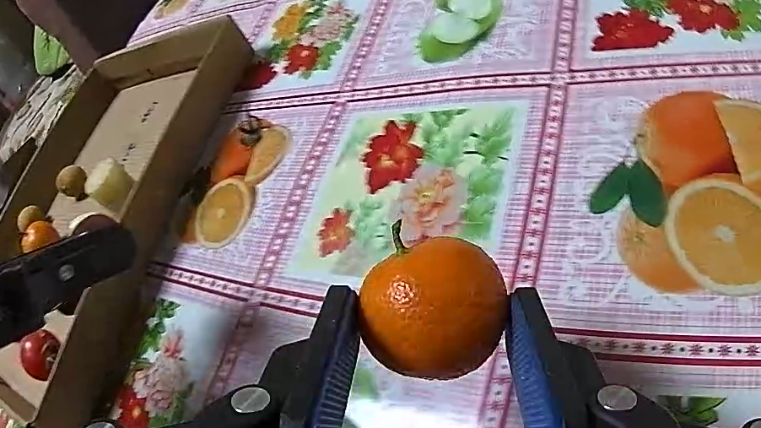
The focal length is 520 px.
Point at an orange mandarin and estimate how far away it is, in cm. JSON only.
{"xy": [432, 317], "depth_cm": 11.0}
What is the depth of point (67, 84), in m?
1.87
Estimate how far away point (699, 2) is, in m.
0.23
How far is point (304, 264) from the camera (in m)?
0.23
